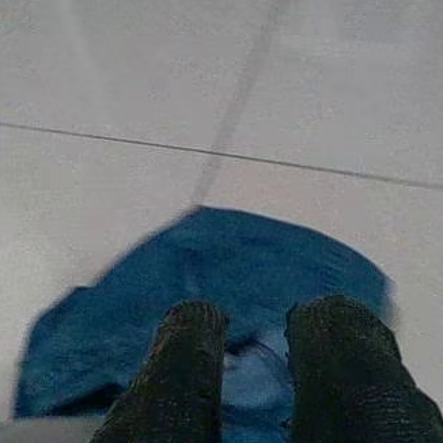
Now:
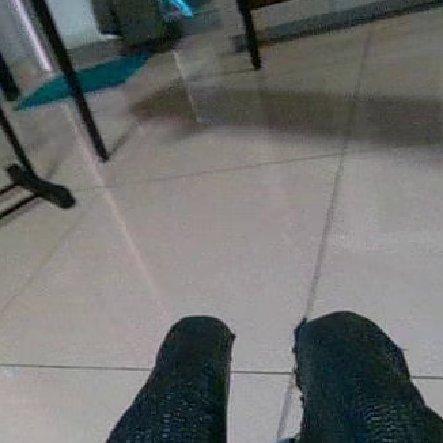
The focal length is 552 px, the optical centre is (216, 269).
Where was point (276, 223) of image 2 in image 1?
[225, 0]
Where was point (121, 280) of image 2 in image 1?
[50, 38]
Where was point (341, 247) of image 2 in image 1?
[287, 38]
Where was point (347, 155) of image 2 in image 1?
out of view
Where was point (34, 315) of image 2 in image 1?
out of view
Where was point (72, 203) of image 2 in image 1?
out of view
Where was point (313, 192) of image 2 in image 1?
out of view
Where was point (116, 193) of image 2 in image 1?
out of view
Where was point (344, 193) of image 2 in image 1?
out of view
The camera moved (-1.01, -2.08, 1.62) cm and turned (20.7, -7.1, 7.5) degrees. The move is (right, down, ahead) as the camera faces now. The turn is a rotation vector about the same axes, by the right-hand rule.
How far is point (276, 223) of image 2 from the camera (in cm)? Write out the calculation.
Match in image 1: (225, 0)
Lens distortion: small
Corrected for the turn = (225, 0) rotated by (-20.7, 7.1, -7.5) degrees = (270, 214)
Disparity in y = 214 - 223 = -9 px, too small to triangulate
Depth ~ 96.3 cm
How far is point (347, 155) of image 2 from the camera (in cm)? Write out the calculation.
Match in image 1: out of view, so can't triangulate
Depth ~ 107.6 cm
